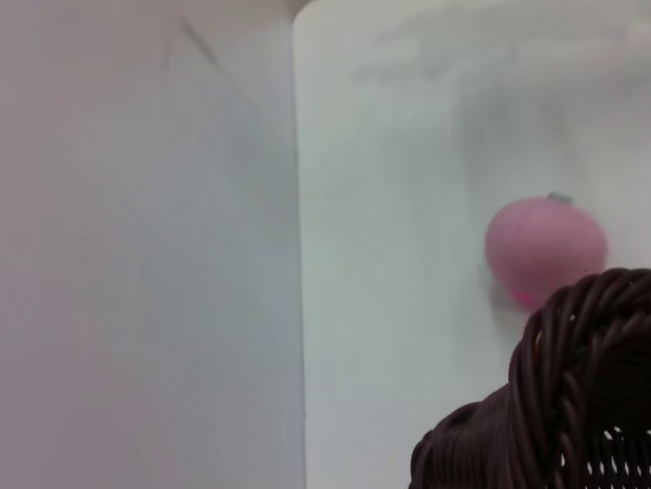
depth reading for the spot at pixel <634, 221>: 421mm
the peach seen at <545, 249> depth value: 372mm
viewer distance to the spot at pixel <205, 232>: 423mm
